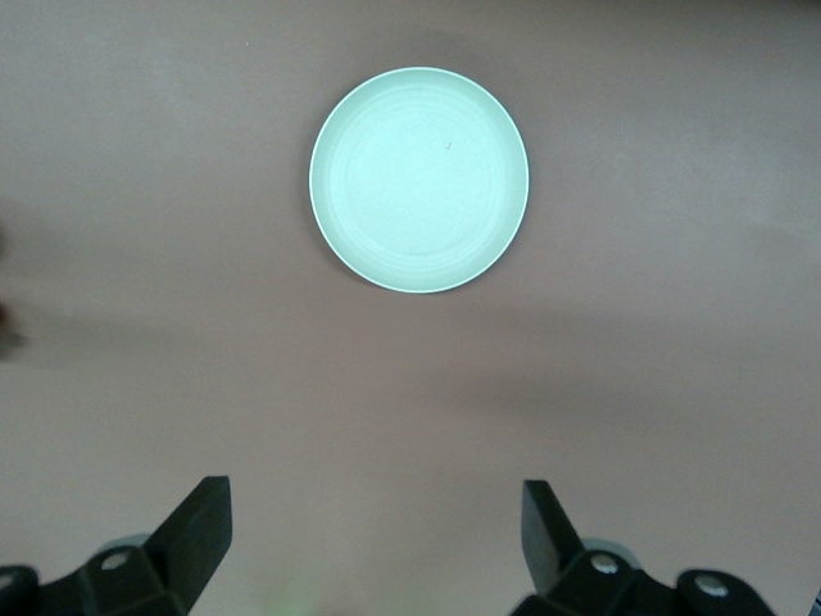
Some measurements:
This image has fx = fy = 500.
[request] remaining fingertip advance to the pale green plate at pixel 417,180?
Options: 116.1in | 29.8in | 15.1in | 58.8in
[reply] 15.1in
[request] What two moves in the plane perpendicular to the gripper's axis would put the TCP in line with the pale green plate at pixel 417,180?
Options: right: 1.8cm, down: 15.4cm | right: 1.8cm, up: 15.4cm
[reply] right: 1.8cm, up: 15.4cm
